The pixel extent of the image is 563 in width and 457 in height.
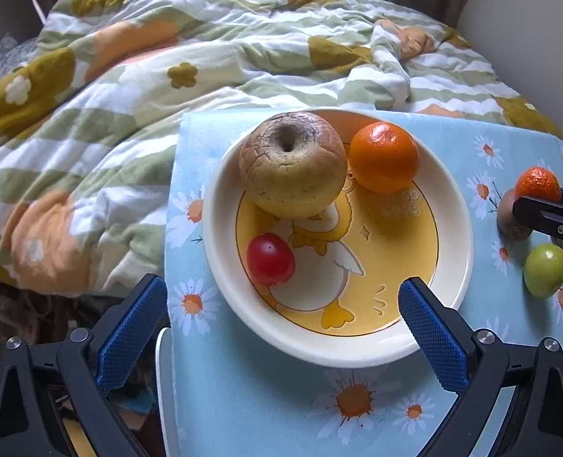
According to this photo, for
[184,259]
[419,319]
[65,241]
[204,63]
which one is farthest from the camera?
[204,63]

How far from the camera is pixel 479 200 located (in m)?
0.234

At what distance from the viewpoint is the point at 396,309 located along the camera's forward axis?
7.10 inches

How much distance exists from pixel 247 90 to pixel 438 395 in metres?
0.584

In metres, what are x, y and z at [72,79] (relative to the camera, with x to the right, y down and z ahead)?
(-0.497, -0.332, 0.434)

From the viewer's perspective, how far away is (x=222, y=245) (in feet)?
0.567

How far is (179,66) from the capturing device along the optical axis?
1.589 feet

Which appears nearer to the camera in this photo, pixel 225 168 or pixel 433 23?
pixel 225 168

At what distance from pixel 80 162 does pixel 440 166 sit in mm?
585

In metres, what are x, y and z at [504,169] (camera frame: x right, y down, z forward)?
(0.280, -0.065, 0.257)

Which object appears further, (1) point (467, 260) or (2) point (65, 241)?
(2) point (65, 241)

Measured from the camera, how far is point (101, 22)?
493 mm

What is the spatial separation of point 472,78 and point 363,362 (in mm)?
929

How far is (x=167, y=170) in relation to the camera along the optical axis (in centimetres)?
37.9

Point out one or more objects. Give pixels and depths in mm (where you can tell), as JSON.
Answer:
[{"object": "wrinkled apple", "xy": [293, 164], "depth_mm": 153}, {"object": "blue daisy cloth", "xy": [286, 417], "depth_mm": 153}, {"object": "rumpled quilt", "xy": [107, 104], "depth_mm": 434}, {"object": "cream duck-print bowl", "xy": [219, 247], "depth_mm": 168}, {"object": "red cherry tomato", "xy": [270, 259], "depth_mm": 167}, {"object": "mandarin", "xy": [538, 183]}]

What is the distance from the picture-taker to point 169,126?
0.473 m

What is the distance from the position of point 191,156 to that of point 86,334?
0.191m

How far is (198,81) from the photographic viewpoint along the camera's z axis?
1.660 ft
